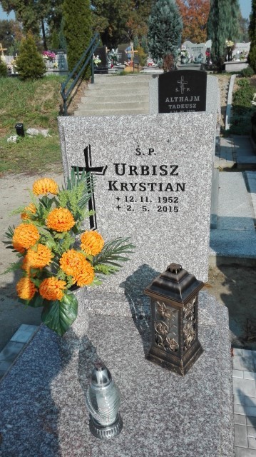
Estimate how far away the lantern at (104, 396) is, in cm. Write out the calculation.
Opposite edges: (99, 361), (107, 439)
Physical span across the view ≈ 23.8 cm
Apparent span = √((107 − 99)² + (439 − 361)²) = 78 px
Focal length ≈ 330 px
Depth = focal length × physical span ÷ apparent span = 330 × 23.8 ÷ 78 = 100.7 cm
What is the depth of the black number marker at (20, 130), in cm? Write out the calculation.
Opposite edges: (18, 122), (20, 137)
Physical span across the view ≈ 27.0 cm
Apparent span = √((20 − 18)² + (137 − 122)²) = 15 px
Depth = focal length × physical span ÷ apparent span = 330 × 27.0 ÷ 15 = 594.0 cm
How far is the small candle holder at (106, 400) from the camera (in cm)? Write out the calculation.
Opposite edges: (99, 362), (107, 438)
Physical span across the view ≈ 23.6 cm
Apparent span = √((107 − 99)² + (438 − 362)²) = 76 px
Depth = focal length × physical span ÷ apparent span = 330 × 23.6 ÷ 76 = 102.5 cm
